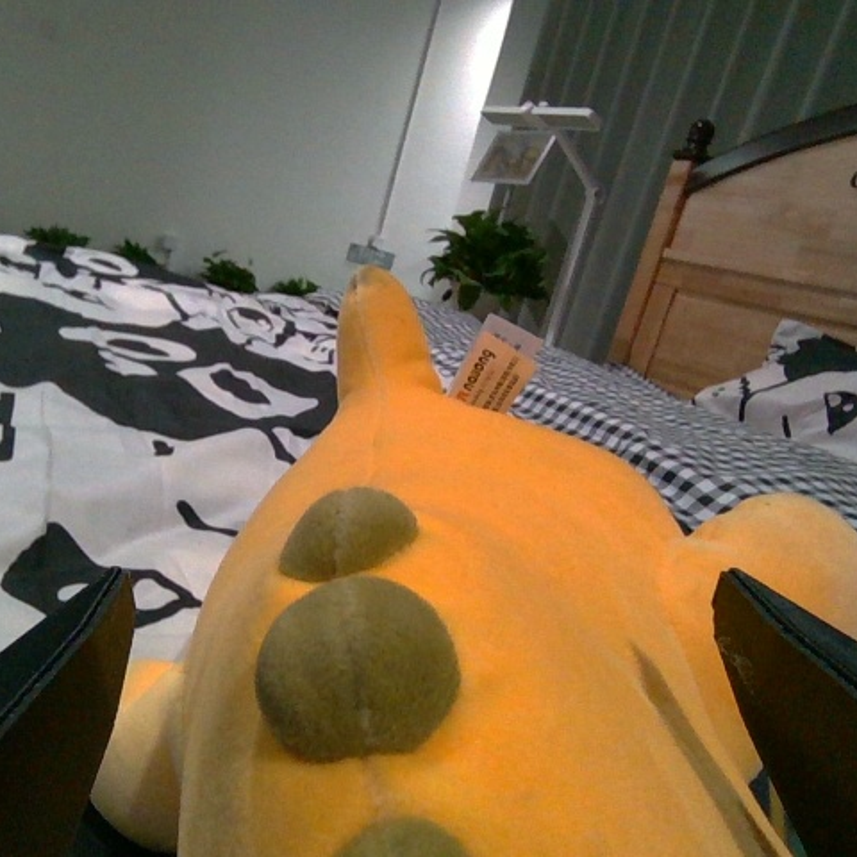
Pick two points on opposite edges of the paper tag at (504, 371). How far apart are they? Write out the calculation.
Physical size ≈ 2.1 cm
Edges: (469, 352), (525, 383)
Apparent size = √((525 − 469)² + (383 − 352)²) = 64 px
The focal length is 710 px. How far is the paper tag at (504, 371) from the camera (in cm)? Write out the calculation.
Depth = focal length × physical size / apparent size = 710 × 2.1 / 64 = 23.3 cm
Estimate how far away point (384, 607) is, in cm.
8.0
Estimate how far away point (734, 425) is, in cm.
82.1
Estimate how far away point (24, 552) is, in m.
0.278
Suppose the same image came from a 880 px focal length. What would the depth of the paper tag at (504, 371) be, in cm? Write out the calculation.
Depth = focal length × physical size / apparent size = 880 × 2.1 / 64 = 28.9 cm
